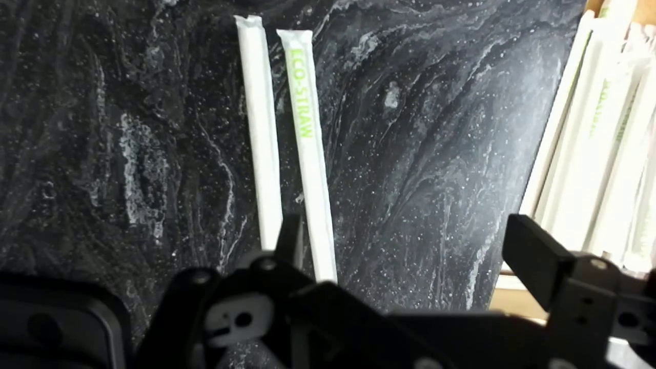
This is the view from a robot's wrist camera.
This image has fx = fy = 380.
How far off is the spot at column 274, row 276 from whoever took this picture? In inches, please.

4.3 in.

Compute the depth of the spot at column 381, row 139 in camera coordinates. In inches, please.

10.3 in.

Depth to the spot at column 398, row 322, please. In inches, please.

3.4 in.

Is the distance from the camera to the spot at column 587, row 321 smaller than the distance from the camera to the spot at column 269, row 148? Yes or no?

Yes.

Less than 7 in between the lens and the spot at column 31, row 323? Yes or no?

No.

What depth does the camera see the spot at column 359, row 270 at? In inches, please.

11.6 in.

